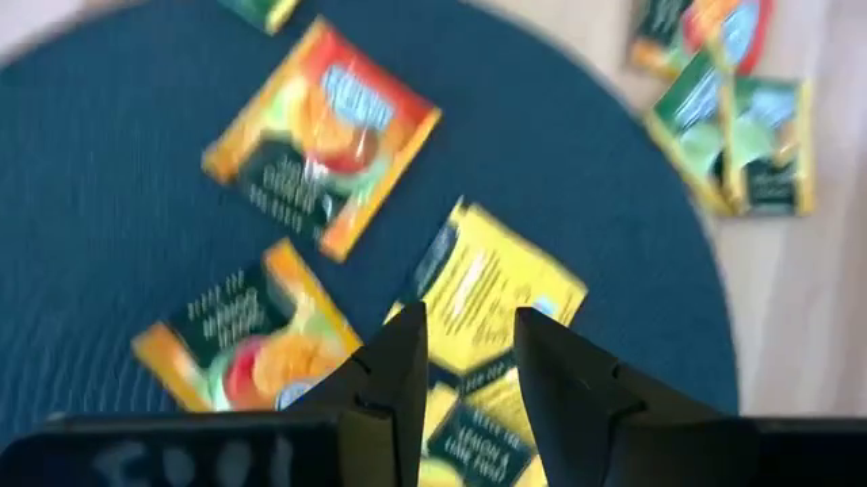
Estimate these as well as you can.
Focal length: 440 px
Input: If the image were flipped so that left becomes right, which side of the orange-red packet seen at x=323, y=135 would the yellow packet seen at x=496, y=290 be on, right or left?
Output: left
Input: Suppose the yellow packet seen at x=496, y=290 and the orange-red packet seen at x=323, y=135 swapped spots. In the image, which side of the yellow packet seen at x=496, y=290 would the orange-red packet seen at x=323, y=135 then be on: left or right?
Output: right
